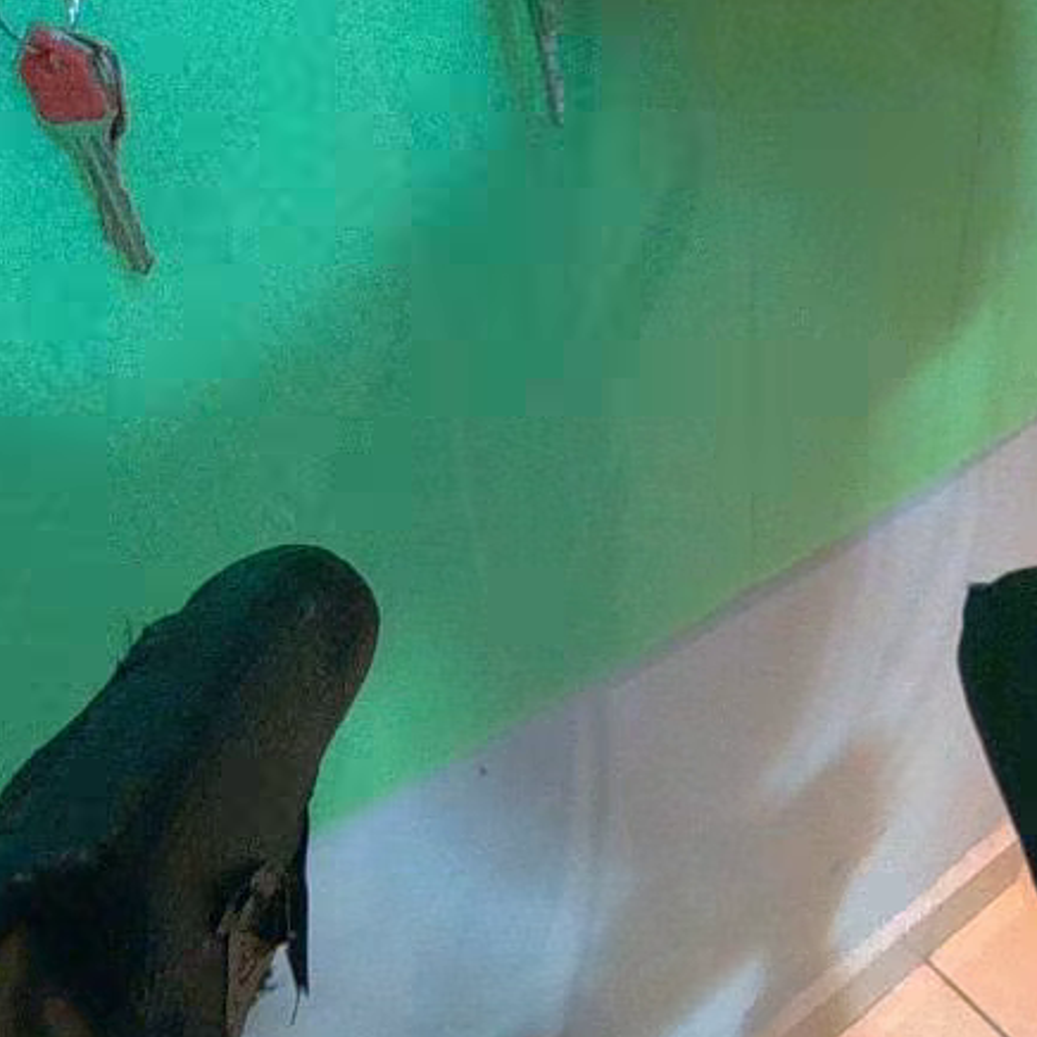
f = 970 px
width check, the red tag vs 3cm: is it wider
Format: JSON

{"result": false}

What's the distance to the red tag from the camera position, in cm? Format: JSON

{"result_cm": 20.2}

